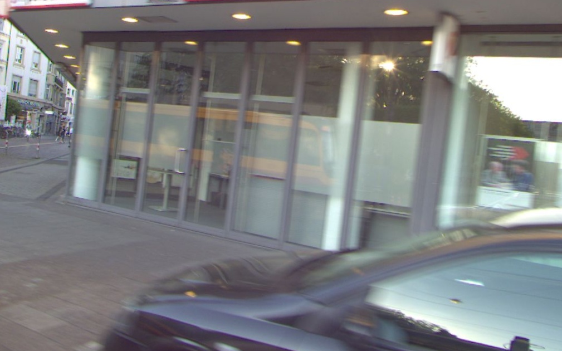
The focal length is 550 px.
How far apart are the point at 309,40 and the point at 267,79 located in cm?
523

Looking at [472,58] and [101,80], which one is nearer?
[472,58]

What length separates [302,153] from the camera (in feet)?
25.2

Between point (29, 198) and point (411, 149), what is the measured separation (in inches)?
293

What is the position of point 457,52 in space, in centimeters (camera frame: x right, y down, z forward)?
(210, -141, 661)

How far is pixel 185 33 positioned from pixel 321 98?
20.9ft

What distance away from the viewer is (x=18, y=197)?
10401 mm

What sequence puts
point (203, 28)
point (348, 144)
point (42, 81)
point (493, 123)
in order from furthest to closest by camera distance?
point (42, 81) → point (493, 123) → point (203, 28) → point (348, 144)

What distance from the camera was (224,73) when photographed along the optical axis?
1252cm

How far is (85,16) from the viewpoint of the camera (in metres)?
8.18

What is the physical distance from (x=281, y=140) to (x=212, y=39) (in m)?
1.90

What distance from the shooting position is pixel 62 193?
11.8 meters

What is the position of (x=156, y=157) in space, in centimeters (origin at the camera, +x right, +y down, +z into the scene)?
(-205, -27, 891)

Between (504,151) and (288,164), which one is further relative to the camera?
(288,164)

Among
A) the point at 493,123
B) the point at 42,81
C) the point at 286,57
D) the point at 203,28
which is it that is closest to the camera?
the point at 203,28

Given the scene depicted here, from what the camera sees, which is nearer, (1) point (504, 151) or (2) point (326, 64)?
(1) point (504, 151)

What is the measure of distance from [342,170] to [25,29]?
6.48m

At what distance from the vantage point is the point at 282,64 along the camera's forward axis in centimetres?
1053

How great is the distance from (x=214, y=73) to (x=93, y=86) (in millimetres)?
3617

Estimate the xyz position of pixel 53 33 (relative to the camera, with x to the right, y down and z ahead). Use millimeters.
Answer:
(-4208, -2534, 9963)

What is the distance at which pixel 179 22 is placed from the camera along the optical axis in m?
7.78

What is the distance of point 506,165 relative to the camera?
6.79 m

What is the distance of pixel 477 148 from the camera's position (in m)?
7.80
